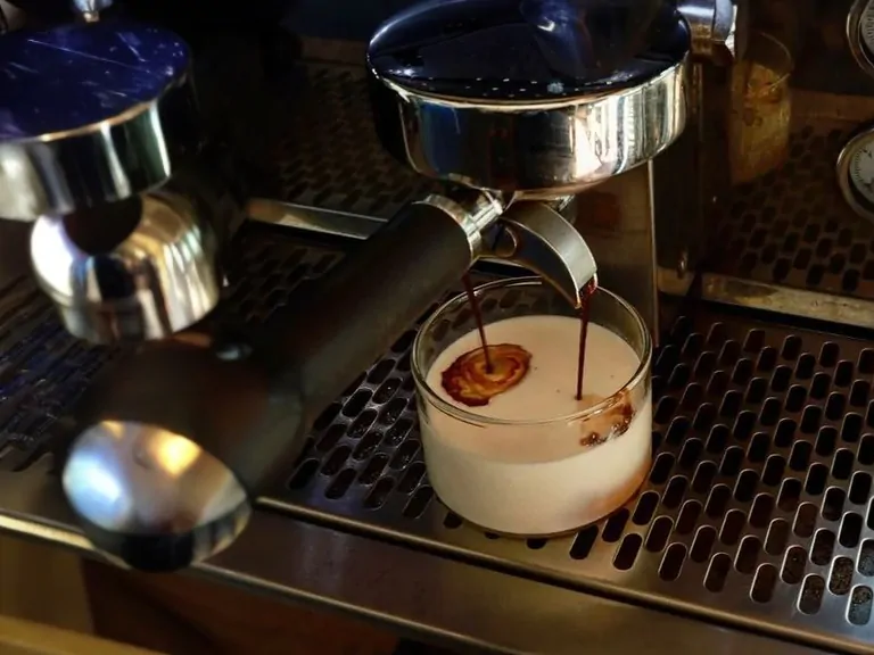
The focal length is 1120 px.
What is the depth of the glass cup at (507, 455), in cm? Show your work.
Opposite edges: (531, 277), (531, 536)
Actual size ≈ 10.6 cm
Size in pixels = 536 - 277 = 259 px
Distance from the camera = focal length * actual size / size in pixels = 1120 * 10.6 / 259 = 45.8 cm
